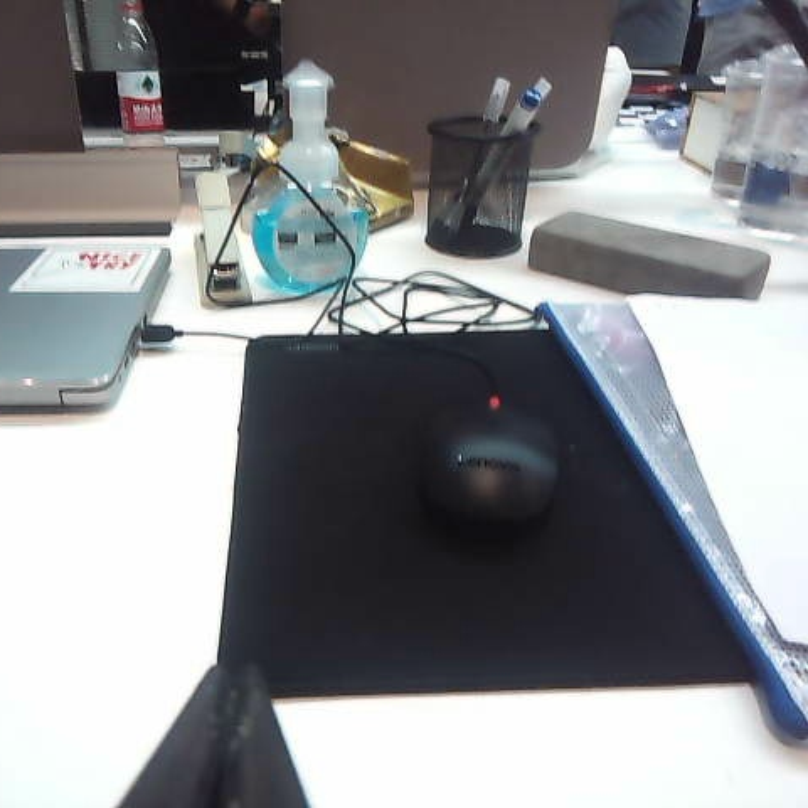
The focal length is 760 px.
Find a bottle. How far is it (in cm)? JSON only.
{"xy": [138, 63], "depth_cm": 117.3}
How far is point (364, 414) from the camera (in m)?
0.420
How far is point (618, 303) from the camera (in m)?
0.498
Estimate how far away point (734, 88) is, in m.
0.738
